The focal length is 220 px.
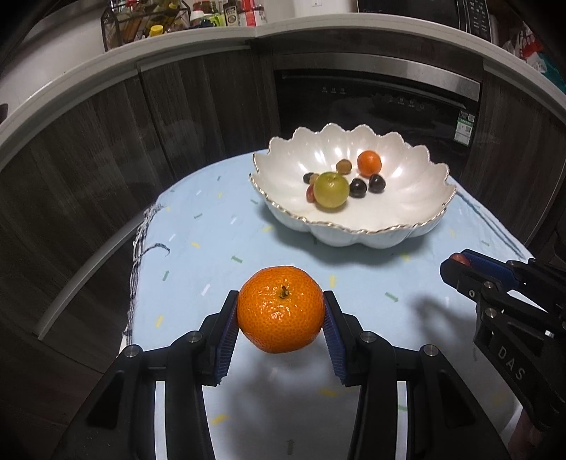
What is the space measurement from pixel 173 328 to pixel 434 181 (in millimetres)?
386

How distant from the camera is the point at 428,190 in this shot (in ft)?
0.84

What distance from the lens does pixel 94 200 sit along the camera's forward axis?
0.33m

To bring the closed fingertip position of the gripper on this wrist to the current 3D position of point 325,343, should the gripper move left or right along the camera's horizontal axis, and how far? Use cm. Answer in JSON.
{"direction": "right", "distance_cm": 4.3}

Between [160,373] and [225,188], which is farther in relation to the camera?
[225,188]

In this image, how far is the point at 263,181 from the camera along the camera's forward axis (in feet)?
0.92

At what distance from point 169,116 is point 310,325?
527 millimetres

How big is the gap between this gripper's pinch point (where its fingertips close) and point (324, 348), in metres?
0.09

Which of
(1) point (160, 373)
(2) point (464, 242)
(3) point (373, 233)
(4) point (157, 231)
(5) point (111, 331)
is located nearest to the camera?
(1) point (160, 373)

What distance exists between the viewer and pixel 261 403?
5.68 inches

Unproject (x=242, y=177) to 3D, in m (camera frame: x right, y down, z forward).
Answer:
(-0.067, -0.120, 0.389)

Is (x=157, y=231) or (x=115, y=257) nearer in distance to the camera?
(x=157, y=231)

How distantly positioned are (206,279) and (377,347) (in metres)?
0.21

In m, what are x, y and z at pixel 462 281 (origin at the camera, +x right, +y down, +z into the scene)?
(0.118, 0.025, 0.101)

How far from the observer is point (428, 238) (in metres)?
0.24

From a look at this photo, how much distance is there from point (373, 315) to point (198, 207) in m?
0.30

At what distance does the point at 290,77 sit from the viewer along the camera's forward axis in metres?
0.51

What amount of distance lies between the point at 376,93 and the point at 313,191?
39.6 centimetres

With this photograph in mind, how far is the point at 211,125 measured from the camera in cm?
50.7

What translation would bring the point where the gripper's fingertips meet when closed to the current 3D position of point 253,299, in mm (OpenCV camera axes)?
(-11, -8, -33)

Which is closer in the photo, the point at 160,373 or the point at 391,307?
the point at 160,373

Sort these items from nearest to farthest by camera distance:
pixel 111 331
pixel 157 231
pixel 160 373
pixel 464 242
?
pixel 160 373 < pixel 464 242 < pixel 157 231 < pixel 111 331

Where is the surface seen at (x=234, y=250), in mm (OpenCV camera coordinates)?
(-54, 10, 266)

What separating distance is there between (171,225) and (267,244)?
0.16 m

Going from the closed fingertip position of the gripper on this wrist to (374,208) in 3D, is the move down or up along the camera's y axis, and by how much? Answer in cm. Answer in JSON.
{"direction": "up", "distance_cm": 8.1}

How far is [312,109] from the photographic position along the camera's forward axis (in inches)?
22.03

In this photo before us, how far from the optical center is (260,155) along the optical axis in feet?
0.99
